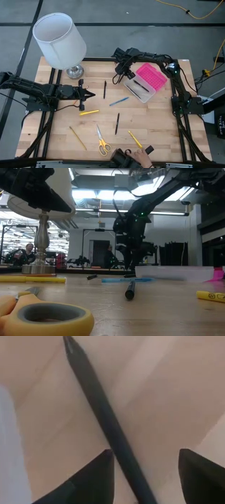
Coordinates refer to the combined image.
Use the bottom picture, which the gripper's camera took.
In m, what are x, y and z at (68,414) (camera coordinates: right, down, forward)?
(-0.023, -0.003, 0.124)

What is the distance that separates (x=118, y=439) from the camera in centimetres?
12.5

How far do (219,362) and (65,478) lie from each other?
0.344 feet

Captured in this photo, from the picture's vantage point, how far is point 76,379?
4.81 inches

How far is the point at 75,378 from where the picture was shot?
122 mm

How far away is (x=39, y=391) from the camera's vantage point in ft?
0.399

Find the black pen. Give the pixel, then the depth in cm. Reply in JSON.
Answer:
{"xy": [108, 432], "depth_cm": 12.5}

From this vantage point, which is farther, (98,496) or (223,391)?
(223,391)

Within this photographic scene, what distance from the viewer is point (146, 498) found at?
5.17 inches

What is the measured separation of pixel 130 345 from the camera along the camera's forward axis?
121mm

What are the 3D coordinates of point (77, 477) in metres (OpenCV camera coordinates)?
(-0.011, 0.019, 0.075)

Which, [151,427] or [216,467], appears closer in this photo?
[216,467]

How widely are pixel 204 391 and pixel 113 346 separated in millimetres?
55

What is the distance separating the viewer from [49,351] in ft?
0.392

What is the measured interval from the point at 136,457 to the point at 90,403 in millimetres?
40

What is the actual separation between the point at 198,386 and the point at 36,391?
0.086 metres

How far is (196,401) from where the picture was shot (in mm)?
127

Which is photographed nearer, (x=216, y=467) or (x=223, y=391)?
(x=216, y=467)
